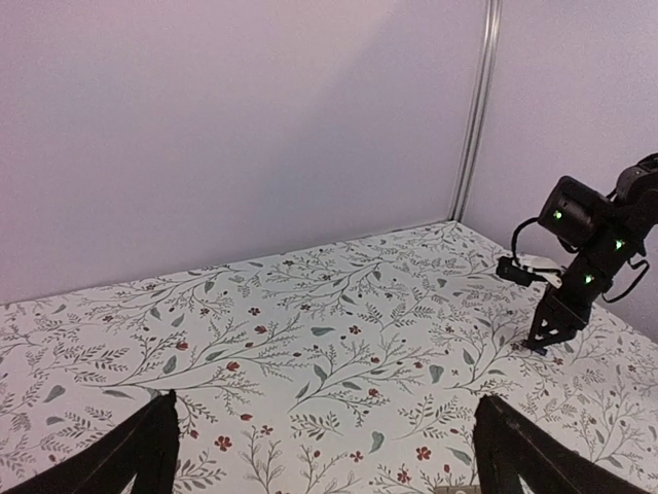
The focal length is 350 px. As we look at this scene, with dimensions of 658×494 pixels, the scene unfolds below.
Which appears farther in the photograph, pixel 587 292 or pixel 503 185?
pixel 503 185

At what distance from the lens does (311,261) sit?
0.62m

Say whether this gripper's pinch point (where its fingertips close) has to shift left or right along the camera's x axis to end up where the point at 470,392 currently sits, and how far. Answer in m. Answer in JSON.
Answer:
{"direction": "right", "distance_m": 0.175}

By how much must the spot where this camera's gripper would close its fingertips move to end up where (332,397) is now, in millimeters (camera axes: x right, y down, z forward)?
(7, 119, 266)

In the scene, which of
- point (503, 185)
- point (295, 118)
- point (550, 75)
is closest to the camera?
point (295, 118)

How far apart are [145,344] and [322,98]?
470 millimetres

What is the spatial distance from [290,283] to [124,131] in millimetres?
343

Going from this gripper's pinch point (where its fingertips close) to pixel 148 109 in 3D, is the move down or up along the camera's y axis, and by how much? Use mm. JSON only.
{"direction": "up", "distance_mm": 237}

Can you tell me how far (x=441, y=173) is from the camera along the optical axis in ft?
2.72

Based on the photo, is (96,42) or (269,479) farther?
(96,42)

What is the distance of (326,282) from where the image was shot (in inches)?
22.23

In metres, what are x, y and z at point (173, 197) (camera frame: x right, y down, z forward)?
(-0.234, -0.069, 0.502)

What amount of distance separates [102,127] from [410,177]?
24.59 inches

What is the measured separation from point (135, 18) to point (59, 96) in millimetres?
145

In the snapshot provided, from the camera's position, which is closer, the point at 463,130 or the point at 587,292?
the point at 587,292

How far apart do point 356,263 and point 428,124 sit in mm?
364

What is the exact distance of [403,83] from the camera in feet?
2.12

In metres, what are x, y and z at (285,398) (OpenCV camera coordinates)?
(-0.044, 0.169, 0.353)

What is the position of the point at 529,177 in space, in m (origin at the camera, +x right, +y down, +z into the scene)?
(0.484, -0.153, 0.726)

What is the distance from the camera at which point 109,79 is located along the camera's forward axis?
1.231 feet

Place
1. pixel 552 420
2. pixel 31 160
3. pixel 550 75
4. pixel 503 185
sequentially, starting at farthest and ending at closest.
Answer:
pixel 503 185
pixel 550 75
pixel 31 160
pixel 552 420

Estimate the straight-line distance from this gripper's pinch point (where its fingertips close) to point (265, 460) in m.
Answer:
0.25

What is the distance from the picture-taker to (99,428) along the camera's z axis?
0.890 ft

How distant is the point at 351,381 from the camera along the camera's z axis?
38.4 cm

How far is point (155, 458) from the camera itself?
78 mm

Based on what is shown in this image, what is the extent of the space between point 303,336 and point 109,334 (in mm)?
262

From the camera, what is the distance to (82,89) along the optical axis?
35.9 centimetres
